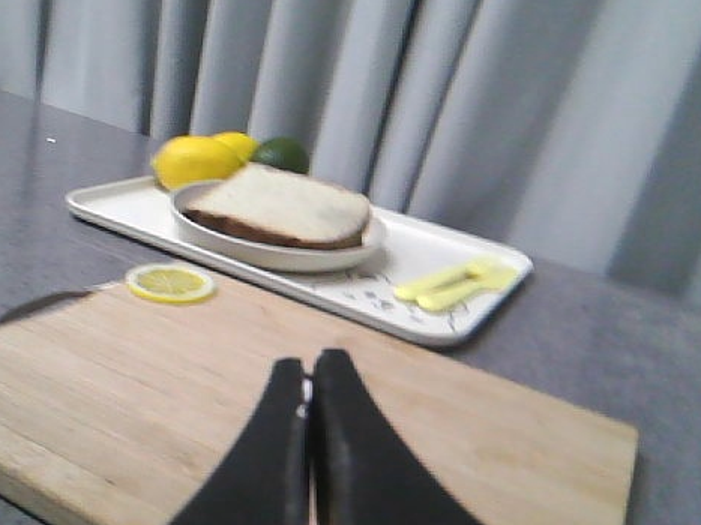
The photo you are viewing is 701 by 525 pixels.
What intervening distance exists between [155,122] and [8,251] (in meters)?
0.493

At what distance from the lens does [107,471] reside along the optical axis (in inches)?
12.29

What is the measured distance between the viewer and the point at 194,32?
95.6 cm

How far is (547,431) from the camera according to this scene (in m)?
0.416

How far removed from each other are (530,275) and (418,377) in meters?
0.301

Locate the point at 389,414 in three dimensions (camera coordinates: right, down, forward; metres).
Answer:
(0.020, 0.080, 0.400)

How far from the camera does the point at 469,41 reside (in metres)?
0.773

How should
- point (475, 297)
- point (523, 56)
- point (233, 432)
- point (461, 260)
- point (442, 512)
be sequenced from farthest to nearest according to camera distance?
point (523, 56), point (461, 260), point (475, 297), point (233, 432), point (442, 512)

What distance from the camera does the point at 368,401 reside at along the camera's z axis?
98 mm

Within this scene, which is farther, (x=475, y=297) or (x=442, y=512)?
(x=475, y=297)

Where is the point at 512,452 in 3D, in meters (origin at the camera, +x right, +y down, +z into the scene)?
(0.081, 0.095, 0.390)

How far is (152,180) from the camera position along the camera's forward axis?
73.9 cm

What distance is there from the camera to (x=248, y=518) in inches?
2.84

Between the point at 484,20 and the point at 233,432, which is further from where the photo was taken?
the point at 484,20

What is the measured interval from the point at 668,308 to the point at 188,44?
65.6 cm

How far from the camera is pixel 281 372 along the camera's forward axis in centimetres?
10.7

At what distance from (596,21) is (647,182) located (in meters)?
0.167

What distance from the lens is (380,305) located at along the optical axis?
0.574 metres

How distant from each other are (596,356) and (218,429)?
32.6 centimetres

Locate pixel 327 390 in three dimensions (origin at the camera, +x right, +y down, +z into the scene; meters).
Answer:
(-0.003, 0.017, 0.099)

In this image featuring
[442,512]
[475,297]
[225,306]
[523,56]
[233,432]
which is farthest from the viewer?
[523,56]

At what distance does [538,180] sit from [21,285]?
545 millimetres

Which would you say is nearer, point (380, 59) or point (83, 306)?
point (83, 306)
